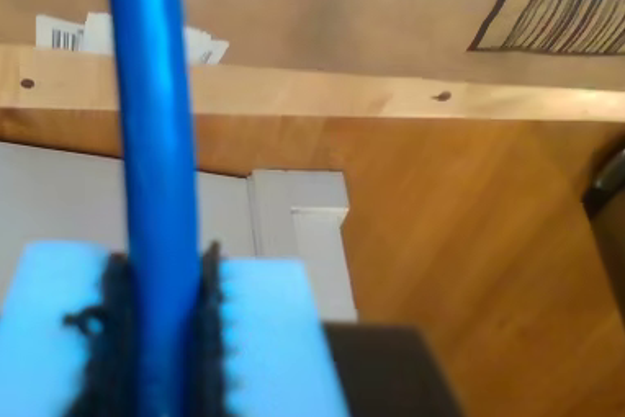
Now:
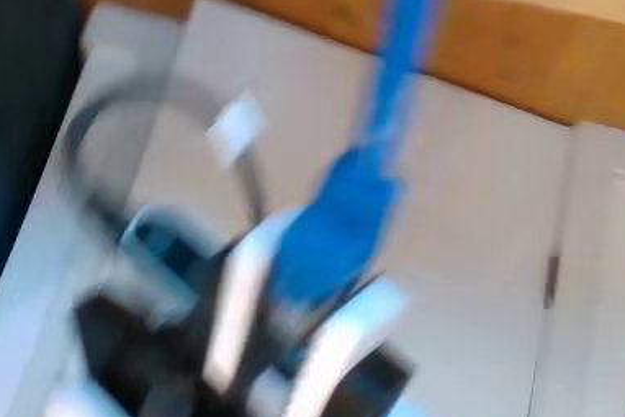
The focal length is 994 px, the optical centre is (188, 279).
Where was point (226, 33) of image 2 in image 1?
out of view
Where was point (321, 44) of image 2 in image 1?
out of view
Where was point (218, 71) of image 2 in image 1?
out of view
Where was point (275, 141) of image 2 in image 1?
out of view
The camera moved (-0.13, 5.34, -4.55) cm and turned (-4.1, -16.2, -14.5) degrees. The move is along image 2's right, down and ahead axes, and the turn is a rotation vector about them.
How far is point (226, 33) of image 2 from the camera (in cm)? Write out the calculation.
In image 1: out of view, so can't triangulate
Depth by eye ≈ 202.2 cm
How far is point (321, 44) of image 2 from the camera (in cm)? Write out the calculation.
In image 1: out of view, so can't triangulate
Depth by eye ≈ 204.4 cm
